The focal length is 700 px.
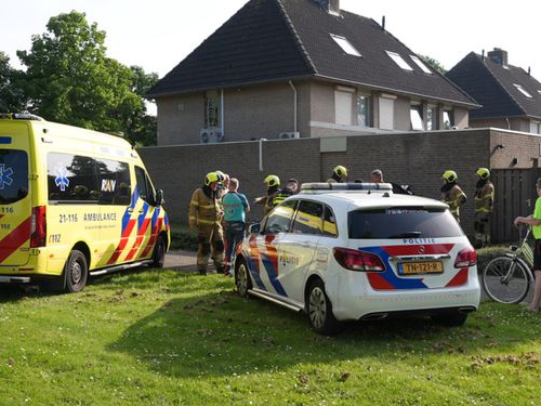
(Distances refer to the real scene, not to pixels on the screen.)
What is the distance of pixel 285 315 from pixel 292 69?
1875cm

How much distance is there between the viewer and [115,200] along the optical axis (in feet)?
40.6

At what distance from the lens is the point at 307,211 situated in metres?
8.87

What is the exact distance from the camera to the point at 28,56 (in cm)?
4741

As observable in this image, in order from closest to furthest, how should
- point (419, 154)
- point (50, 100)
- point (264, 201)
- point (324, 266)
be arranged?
point (324, 266) < point (264, 201) < point (419, 154) < point (50, 100)

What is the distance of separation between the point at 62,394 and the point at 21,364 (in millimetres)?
1073

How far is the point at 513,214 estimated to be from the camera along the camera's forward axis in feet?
57.4

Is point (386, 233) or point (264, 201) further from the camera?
point (264, 201)

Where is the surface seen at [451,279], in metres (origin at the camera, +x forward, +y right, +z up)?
(7.85, 2.03, -0.86)

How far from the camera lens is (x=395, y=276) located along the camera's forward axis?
7.62m

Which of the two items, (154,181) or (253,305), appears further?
(154,181)

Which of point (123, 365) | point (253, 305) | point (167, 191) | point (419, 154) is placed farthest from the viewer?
point (167, 191)

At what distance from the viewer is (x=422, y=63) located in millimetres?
35772

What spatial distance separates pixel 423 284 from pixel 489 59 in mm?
43558

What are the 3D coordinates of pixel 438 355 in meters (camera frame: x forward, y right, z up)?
(7.11, 1.70, -1.54)

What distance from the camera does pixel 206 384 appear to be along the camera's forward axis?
6061 mm

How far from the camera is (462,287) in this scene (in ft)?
26.0

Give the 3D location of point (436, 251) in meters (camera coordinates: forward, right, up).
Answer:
(7.81, 1.85, -0.54)

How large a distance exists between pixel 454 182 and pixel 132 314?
8174mm

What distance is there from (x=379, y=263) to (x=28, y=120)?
5.70 meters

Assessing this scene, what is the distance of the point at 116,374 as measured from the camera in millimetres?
6353

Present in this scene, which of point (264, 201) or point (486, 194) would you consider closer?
point (264, 201)

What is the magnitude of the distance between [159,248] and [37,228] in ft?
14.9
